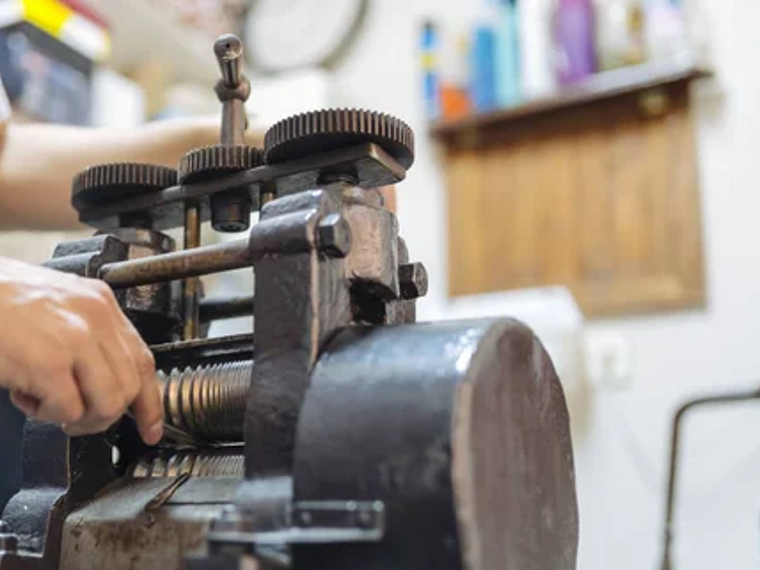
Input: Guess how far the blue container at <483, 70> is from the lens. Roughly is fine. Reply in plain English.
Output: About 2.7 meters from the camera.
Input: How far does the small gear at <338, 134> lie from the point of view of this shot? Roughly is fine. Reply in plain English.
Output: It's 1.0 meters away.
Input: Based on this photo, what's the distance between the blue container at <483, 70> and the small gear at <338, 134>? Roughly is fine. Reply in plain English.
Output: Somewhere around 1.8 meters.
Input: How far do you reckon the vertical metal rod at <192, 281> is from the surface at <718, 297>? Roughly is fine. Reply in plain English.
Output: 1.4 meters
